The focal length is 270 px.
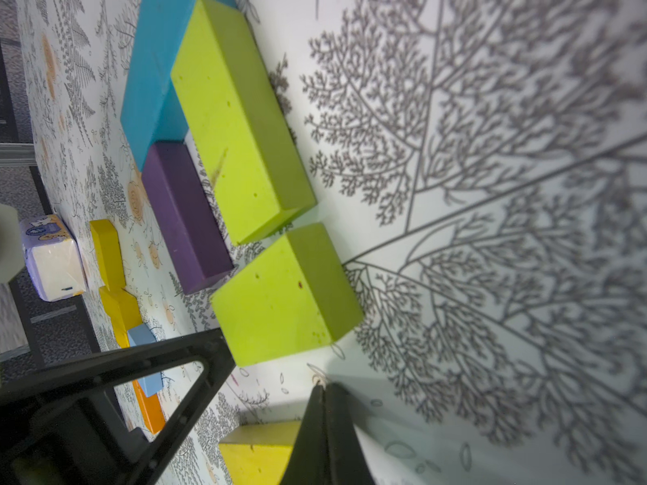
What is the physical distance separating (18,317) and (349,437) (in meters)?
0.83

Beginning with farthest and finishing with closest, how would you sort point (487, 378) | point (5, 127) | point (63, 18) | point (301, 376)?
point (5, 127) > point (63, 18) > point (301, 376) > point (487, 378)

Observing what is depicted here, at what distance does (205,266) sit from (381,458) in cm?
9.2

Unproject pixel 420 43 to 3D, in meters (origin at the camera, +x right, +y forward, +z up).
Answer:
(0.019, 0.054, 0.037)

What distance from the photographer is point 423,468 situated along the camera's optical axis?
77 mm

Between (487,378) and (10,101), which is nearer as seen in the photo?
(487,378)

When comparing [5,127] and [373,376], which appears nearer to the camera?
[373,376]

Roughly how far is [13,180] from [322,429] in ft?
2.85

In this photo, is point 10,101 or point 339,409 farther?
point 10,101

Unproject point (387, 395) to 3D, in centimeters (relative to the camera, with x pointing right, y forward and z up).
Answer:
(1.9, 8.0, -4.2)

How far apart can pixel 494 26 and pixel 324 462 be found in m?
0.09

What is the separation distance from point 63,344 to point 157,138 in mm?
753

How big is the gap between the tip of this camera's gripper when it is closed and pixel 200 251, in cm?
7.4

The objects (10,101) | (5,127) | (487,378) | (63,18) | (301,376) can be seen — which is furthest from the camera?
(5,127)

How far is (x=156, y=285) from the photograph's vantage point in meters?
0.21

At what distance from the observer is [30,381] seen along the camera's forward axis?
91 millimetres

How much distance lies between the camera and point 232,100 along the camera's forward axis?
0.07 meters

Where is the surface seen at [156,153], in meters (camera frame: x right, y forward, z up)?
(-0.072, 0.117, 0.036)

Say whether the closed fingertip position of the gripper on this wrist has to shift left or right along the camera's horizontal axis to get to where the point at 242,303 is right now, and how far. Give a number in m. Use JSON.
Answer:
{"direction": "left", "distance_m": 0.028}

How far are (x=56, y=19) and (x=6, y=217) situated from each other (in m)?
0.21

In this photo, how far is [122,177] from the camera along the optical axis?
204 mm

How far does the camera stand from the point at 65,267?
1.485 feet

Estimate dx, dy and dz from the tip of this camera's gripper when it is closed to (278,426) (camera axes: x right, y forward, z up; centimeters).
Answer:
(-2.0, 2.5, -2.5)

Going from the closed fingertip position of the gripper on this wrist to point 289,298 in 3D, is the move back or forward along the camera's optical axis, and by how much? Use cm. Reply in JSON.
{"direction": "back", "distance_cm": 2.0}

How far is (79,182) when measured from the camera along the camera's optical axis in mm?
317

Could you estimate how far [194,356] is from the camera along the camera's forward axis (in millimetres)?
113

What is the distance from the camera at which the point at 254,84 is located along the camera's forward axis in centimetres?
7.6
